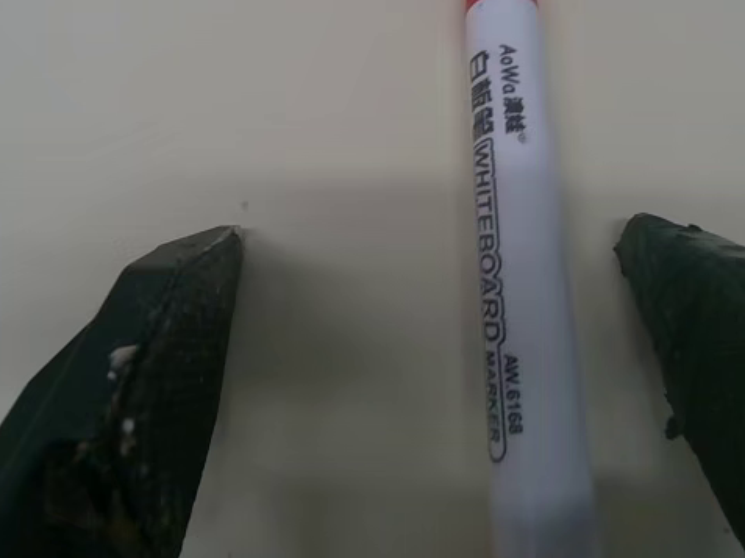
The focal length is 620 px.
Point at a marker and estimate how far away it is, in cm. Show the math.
Location: (511, 266)
Edge pixels: (477, 224), (561, 219)
Span in the image = √((561 - 477)² + (224 - 219)²) = 84 px
Physical span ≈ 1.4 cm
Depth = focal length × physical span / span in the image = 620 × 1.4 / 84 = 10.3 cm
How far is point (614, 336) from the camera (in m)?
0.102
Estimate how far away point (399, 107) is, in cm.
12.0
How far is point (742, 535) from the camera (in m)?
0.070
